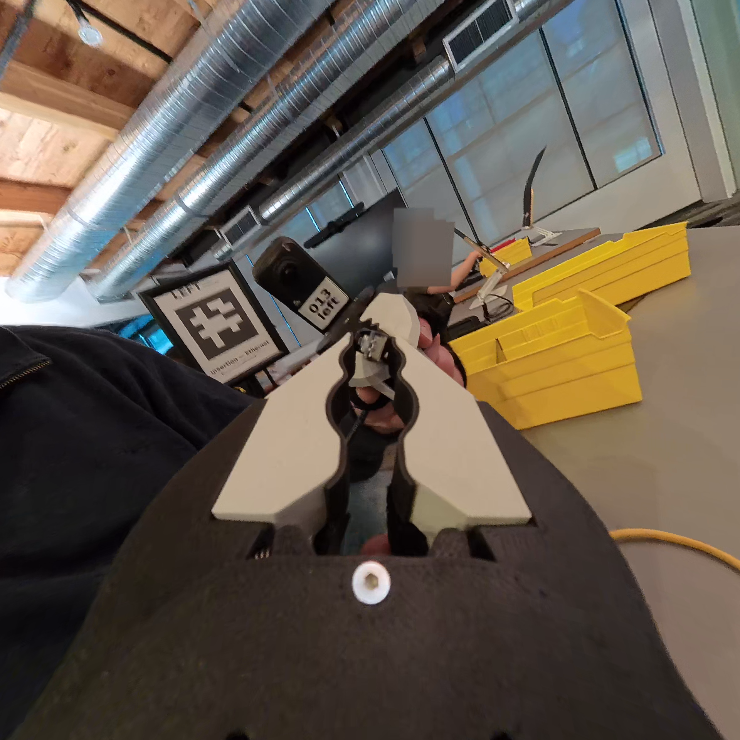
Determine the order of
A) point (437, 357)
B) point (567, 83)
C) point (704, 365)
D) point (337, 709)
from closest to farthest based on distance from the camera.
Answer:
point (337, 709) < point (437, 357) < point (704, 365) < point (567, 83)

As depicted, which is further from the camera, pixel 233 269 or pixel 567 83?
pixel 567 83

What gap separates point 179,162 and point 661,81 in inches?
210.42

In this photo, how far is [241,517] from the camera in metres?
0.06

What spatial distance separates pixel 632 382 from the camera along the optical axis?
34.2cm

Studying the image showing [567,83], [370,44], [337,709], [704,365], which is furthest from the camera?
[567,83]

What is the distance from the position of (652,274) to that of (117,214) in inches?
159.92

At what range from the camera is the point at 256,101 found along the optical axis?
3.19m

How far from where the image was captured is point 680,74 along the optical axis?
3.42m

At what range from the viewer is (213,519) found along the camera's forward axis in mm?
63

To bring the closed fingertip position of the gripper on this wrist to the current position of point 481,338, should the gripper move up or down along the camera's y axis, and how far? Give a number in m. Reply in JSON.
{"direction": "up", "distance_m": 0.043}

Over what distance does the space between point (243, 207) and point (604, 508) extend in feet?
18.07

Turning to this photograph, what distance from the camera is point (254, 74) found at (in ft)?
7.71

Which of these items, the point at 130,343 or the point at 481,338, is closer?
the point at 130,343

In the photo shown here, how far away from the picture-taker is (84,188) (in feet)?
9.08

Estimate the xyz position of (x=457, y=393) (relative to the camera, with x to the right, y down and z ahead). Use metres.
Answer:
(0.028, 0.007, 0.098)

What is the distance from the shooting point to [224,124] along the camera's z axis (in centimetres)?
326.7

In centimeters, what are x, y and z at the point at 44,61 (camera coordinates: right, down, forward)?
(-230.6, -218.6, 219.7)

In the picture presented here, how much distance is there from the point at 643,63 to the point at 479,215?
2216mm

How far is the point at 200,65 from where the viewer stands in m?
2.19

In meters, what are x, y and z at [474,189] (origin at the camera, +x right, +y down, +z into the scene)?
(1.511, -2.613, 4.483)

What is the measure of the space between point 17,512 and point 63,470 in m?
0.04

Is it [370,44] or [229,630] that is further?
[370,44]

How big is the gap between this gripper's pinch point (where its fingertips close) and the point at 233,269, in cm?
84.8

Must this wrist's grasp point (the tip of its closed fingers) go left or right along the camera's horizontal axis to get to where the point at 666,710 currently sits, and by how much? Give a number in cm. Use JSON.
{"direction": "right", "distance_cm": 3.9}

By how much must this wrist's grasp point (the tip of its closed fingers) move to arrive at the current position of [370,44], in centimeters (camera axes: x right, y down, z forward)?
(0.4, -265.8, 239.4)

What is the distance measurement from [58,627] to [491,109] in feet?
18.52
